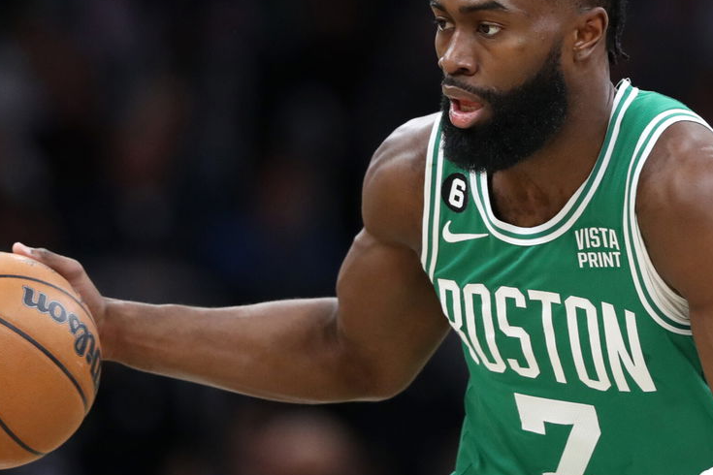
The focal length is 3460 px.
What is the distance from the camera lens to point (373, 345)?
9951 mm

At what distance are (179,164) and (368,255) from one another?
12.4 metres

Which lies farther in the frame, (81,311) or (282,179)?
(282,179)

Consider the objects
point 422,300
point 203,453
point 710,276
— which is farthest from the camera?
point 203,453

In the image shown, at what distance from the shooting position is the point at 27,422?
29.6 feet

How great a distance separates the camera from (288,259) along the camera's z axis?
2146cm

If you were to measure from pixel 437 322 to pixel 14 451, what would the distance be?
1482 mm

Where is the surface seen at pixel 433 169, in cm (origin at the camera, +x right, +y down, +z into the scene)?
(21, -18, 934)

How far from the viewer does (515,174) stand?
9030mm

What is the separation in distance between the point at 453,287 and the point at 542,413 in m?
0.47

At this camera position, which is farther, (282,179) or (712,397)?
(282,179)

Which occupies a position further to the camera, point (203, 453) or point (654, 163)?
point (203, 453)

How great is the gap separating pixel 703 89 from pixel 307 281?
4.16m

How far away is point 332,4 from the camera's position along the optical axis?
79.7 feet

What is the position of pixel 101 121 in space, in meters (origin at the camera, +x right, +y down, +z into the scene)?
(-1.64, -0.74, 22.27)

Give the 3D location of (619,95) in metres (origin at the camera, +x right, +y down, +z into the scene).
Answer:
(0.68, -0.37, 8.97)

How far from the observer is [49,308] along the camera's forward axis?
9162mm

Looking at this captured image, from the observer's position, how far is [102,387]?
19.8 metres

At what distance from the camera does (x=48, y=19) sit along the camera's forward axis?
23046 millimetres

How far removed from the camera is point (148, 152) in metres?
21.4

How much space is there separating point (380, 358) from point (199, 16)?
45.7 ft

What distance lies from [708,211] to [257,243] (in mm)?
13621

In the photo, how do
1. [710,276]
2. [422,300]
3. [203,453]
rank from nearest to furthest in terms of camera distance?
[710,276]
[422,300]
[203,453]
